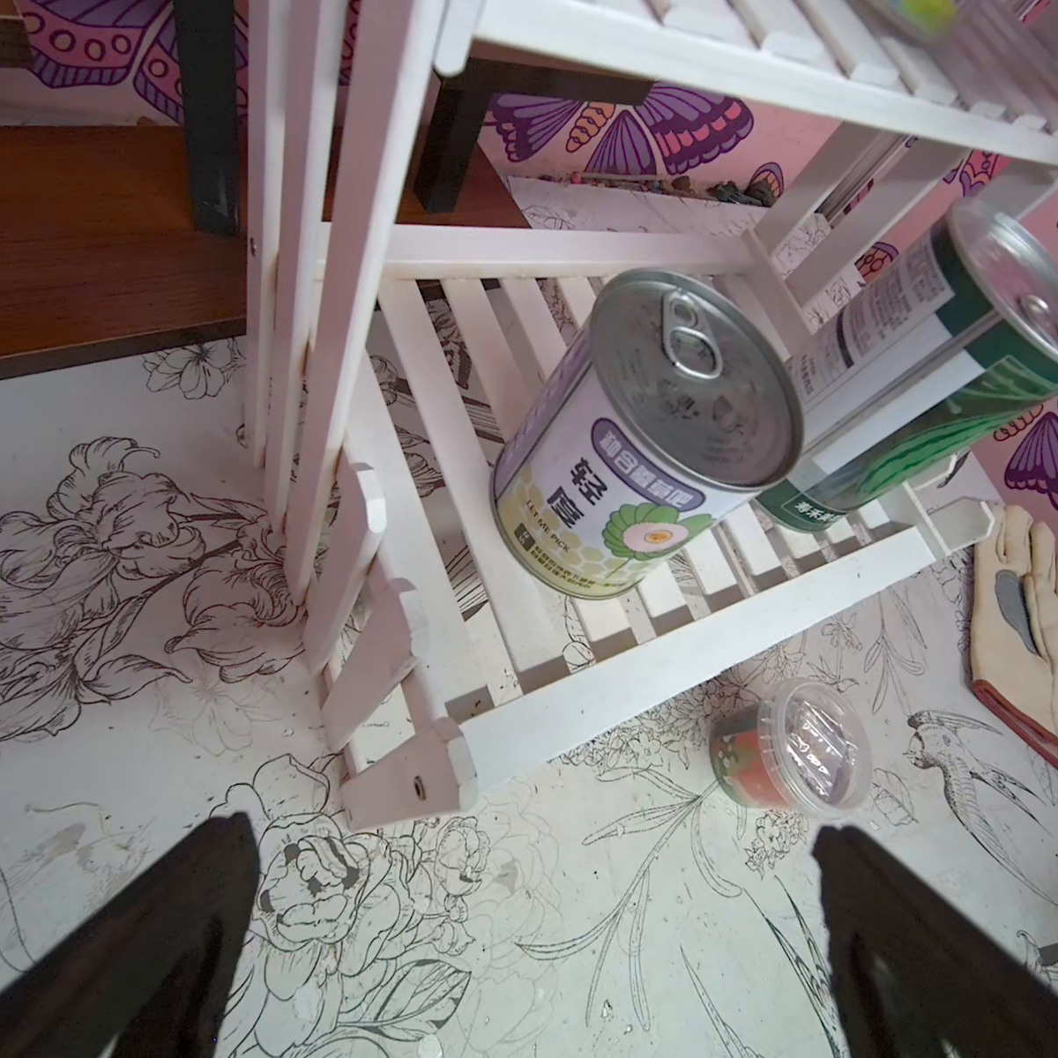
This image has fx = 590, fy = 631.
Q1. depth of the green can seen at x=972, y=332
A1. Roughly 198 millimeters.

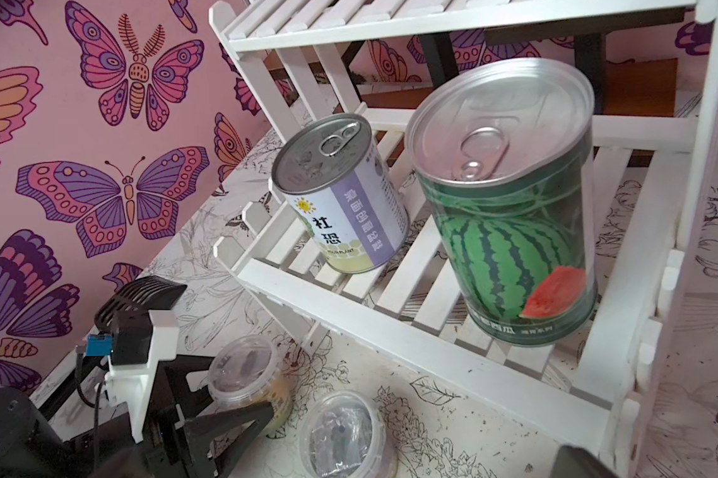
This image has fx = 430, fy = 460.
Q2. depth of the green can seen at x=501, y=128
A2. Roughly 175 millimeters.

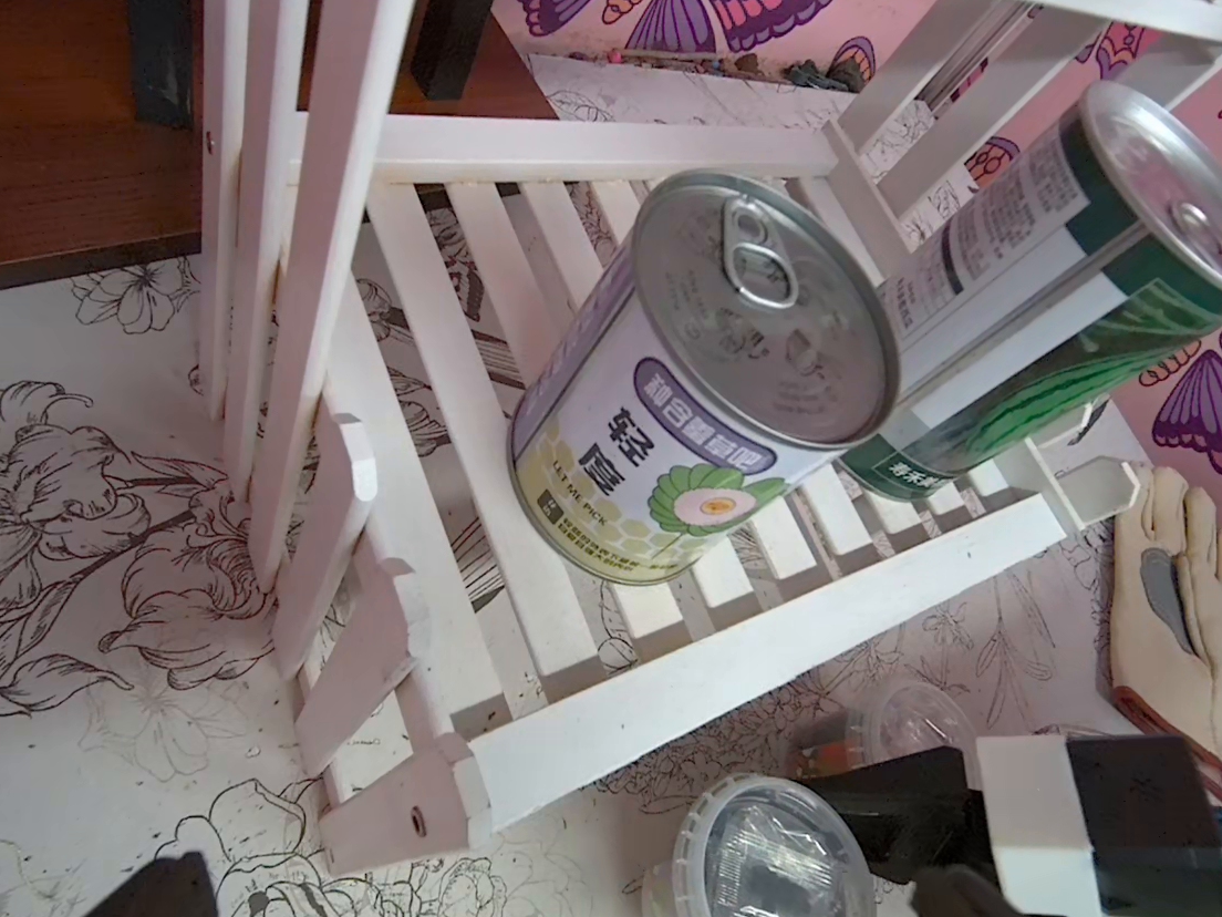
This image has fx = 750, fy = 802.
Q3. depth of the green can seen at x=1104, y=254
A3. Roughly 199 millimeters.

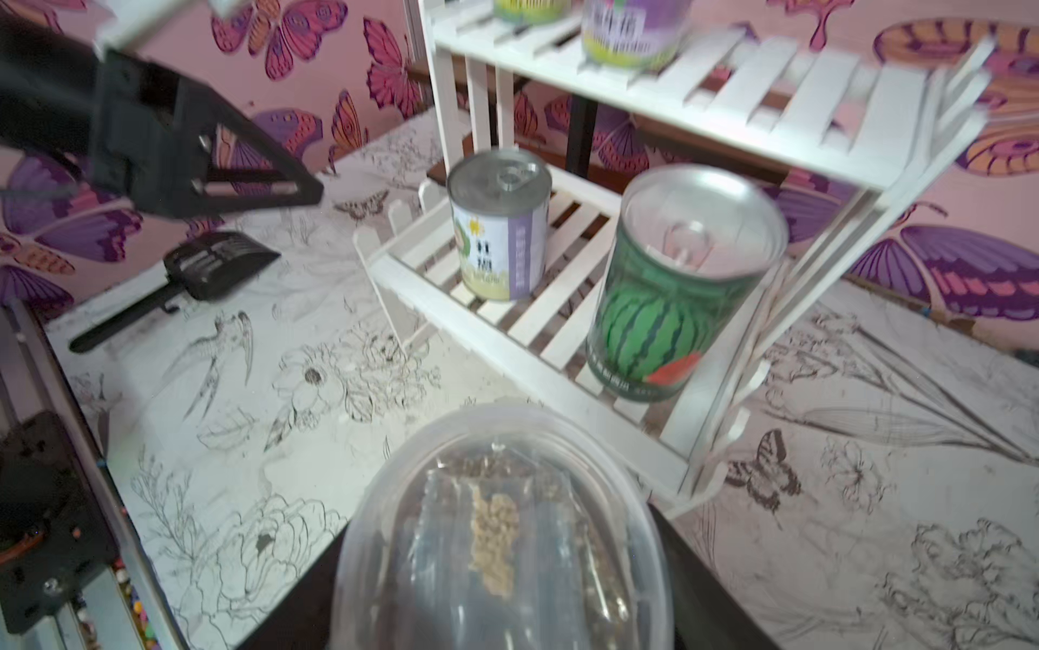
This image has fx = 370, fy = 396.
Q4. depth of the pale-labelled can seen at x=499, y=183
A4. Roughly 259 millimeters.

